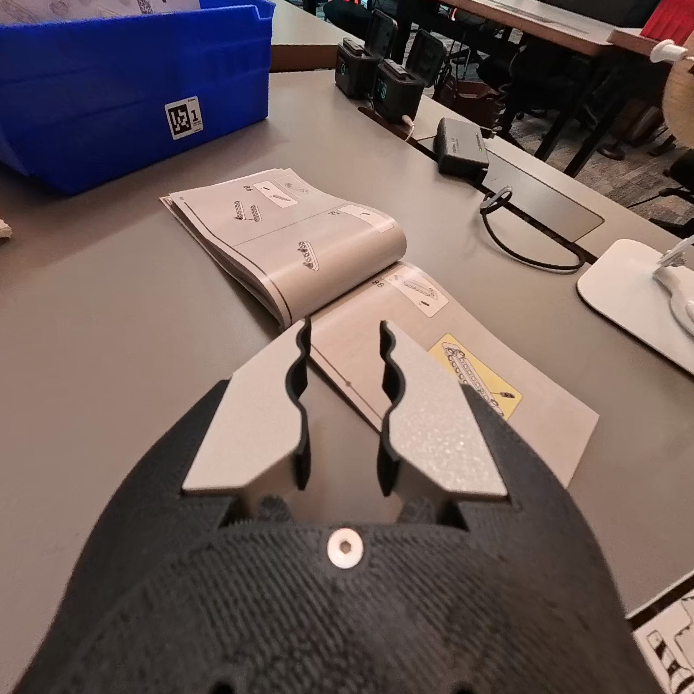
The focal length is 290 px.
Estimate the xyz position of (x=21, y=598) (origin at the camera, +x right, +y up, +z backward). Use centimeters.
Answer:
(-13.1, -10.1, -11.7)

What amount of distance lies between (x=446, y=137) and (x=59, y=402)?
0.48 metres

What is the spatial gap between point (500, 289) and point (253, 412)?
259 mm

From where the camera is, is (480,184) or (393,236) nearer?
(393,236)

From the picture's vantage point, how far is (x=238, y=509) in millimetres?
62

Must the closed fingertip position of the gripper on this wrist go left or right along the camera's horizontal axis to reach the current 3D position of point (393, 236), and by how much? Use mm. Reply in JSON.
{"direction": "right", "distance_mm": 38}

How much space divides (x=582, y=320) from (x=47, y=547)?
1.251 feet

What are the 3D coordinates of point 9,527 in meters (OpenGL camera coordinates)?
(-0.149, -0.080, -0.129)

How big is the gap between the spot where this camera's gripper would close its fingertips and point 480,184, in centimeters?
33.2

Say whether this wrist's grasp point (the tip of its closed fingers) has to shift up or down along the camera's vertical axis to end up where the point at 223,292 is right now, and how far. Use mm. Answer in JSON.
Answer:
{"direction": "up", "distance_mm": 26}

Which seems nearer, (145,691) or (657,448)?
(145,691)

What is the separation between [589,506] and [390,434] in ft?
0.57

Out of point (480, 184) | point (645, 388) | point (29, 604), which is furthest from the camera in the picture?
point (480, 184)

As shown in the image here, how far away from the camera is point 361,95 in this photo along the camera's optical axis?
47.0cm

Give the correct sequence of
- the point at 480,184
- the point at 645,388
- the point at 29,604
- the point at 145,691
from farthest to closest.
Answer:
the point at 480,184, the point at 645,388, the point at 29,604, the point at 145,691

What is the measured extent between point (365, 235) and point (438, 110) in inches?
17.39

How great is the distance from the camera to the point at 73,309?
19.2 cm

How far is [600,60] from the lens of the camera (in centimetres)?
125.1

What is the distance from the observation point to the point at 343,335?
20.3 centimetres

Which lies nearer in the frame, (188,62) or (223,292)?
(223,292)

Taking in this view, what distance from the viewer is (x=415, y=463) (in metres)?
0.07

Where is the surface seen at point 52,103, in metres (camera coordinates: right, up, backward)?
(-0.209, 0.173, -0.206)

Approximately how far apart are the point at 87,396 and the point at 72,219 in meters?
0.17

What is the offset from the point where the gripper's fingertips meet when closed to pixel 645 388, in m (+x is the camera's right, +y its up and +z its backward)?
(0.231, -0.046, -0.073)

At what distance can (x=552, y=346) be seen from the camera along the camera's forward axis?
0.775ft

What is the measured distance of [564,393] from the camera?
0.21 metres

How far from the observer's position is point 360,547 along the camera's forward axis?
0.05 metres
